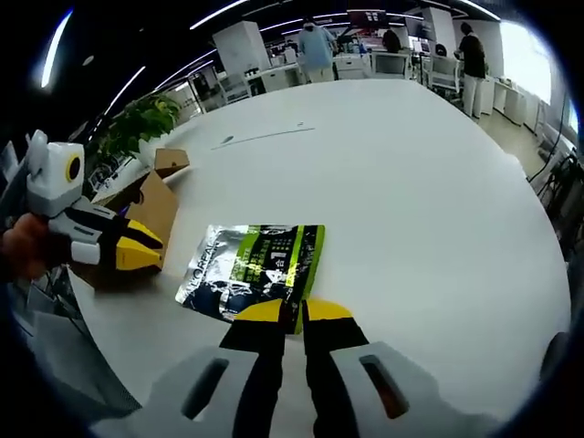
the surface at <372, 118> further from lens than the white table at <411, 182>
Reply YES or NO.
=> YES
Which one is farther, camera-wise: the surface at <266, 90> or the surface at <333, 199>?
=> the surface at <266, 90>
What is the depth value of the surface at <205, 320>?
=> 0.168 m
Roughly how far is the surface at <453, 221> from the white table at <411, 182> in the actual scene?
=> 0.080 m
